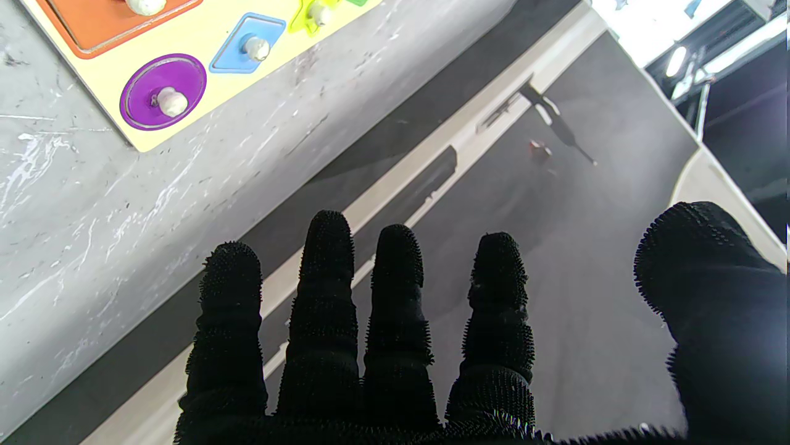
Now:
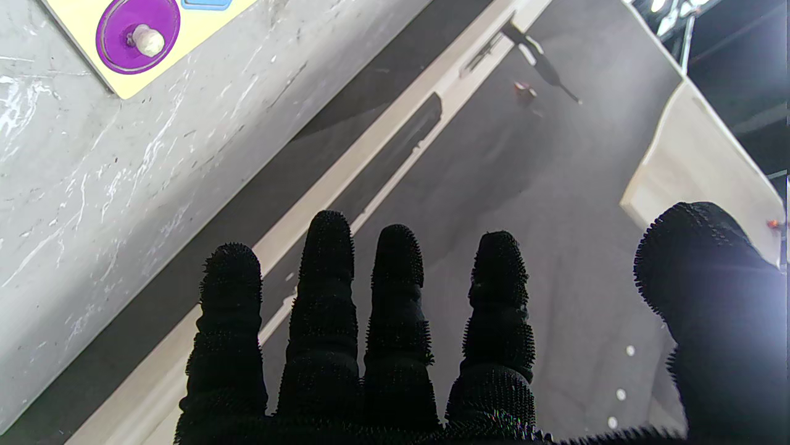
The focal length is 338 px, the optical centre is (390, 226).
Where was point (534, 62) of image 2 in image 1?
[550, 122]
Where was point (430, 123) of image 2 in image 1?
[444, 175]
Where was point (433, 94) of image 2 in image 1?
[449, 147]
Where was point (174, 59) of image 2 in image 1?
[196, 117]
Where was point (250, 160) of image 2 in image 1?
[263, 202]
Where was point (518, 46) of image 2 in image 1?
[535, 106]
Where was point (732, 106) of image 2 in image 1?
[749, 172]
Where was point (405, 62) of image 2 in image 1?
[423, 115]
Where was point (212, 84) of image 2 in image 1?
[232, 136]
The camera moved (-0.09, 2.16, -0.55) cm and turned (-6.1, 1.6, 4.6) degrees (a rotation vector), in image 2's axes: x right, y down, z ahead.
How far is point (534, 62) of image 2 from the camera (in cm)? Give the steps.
Match in image 1: (550, 122)
Lens distortion: small
Without the rotation = (550, 122) rotated by (6.1, -1.6, -4.6) degrees = (534, 70)
Parallax in y = 70 - 62 = 8 px, too small to triangulate
Depth by eye ≈ 75.9 cm
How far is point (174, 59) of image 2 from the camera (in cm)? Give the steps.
Match in image 1: (196, 117)
Lens distortion: small
Without the rotation = (196, 117) rotated by (6.1, -1.6, -4.6) degrees = (165, 91)
Parallax in y = 91 - 59 = 32 px
Pixels from centre = 91 - 226 = -135 px
Depth = (focal length * move down - pixels from centre * move ahead) / parallax = (338 * 2.16 - (-135) * (-0.55)) / 32 = (730.08 - 74.25) / 32 = 655.83 / 32 = 20.5 cm
